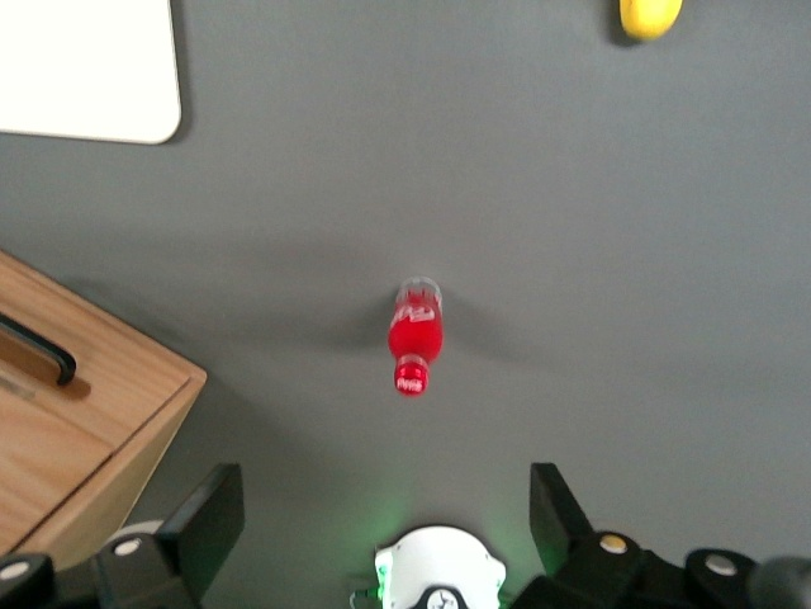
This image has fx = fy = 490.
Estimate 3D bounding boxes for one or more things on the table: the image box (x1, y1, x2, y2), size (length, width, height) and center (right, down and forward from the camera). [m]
1. red soda bottle: [388, 277, 444, 396], [0.047, 0.037, 0.187], [0.011, 0.020, 0.473] m

